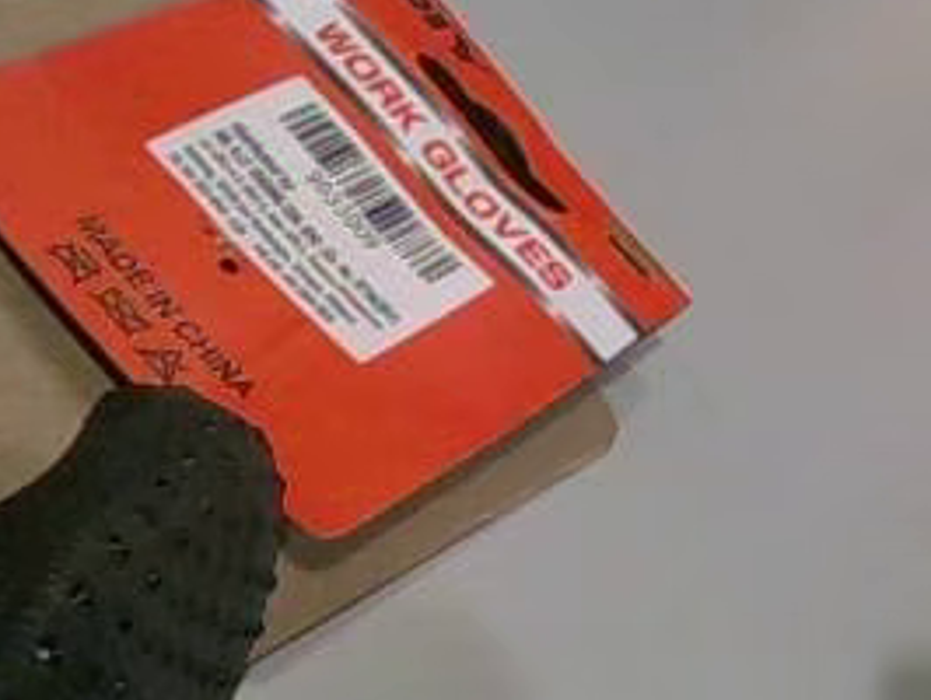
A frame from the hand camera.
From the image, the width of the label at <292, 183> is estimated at 0.034 m.
